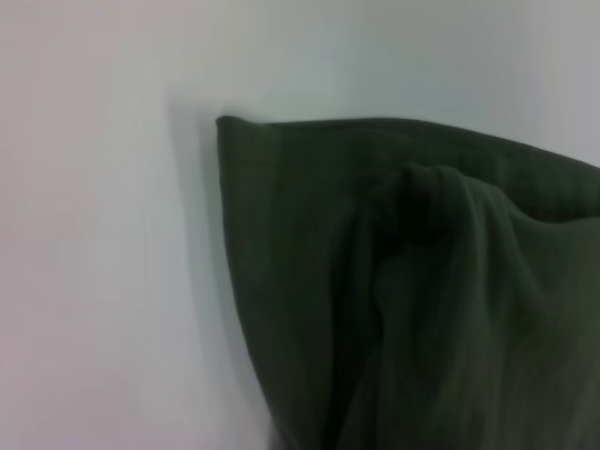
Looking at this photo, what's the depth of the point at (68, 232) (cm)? The distance between the lens and the point at (68, 232) is 16.9 centimeters.
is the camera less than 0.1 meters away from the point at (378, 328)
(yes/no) No.
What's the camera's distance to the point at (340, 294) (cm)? The depth of the point at (340, 294) is 20.7 centimeters.
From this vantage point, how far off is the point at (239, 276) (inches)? The distance from the camera to the point at (239, 276) is 7.6 inches.
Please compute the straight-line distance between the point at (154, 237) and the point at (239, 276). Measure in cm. The real-world distance between the point at (154, 237) and the point at (239, 276) is approximately 3.1 centimeters.
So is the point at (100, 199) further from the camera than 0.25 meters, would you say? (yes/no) No.
